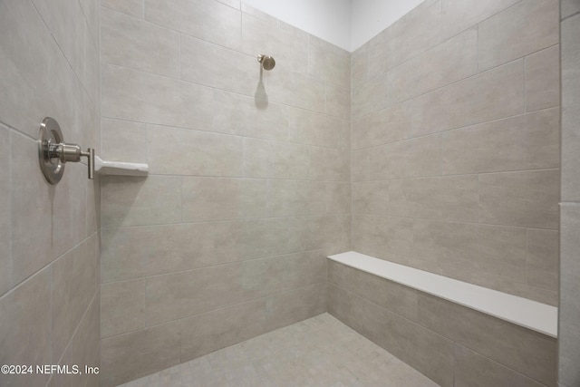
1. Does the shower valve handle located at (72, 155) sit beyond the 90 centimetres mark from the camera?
No.
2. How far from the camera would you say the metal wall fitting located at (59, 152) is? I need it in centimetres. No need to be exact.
Approximately 67 centimetres.
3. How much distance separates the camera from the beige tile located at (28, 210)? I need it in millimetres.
594 millimetres.
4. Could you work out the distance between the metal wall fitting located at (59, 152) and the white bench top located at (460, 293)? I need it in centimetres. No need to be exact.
It's about 168 centimetres.
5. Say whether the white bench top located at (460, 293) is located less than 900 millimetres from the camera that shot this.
No.
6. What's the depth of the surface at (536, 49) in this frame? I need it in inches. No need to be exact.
49 inches, roughly.
